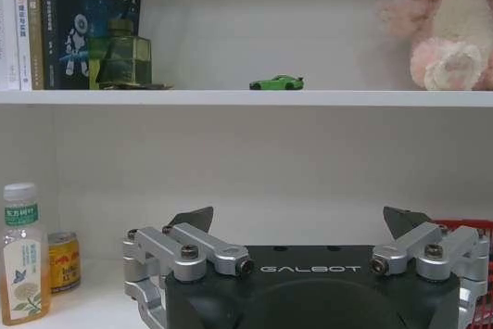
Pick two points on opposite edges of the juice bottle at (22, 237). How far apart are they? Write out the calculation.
Actual span: about 20.6 cm
Edges: (19, 183), (27, 320)
Span in the image = sqrt((27 - 19)^2 + (320 - 183)^2) = 137 px
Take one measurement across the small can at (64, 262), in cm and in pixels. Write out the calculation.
Actual span: about 9.9 cm
Edges: (63, 232), (66, 290)
Span in the image = sqrt((66 - 63)^2 + (290 - 232)^2) = 58 px
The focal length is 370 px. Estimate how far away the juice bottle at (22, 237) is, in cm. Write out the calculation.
Depth = focal length * actual span / span in the image = 370 * 20.6 / 137 = 55.6 cm
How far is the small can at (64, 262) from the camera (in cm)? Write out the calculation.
Depth = focal length * actual span / span in the image = 370 * 9.9 / 58 = 63.2 cm
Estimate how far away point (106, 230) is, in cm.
75.5
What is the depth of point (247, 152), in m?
0.705
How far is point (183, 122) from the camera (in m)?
0.716
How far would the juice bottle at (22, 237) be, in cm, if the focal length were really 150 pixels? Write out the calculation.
Depth = focal length * actual span / span in the image = 150 * 20.6 / 137 = 22.6 cm
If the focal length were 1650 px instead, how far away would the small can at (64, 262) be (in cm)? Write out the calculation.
Depth = focal length * actual span / span in the image = 1650 * 9.9 / 58 = 281.6 cm
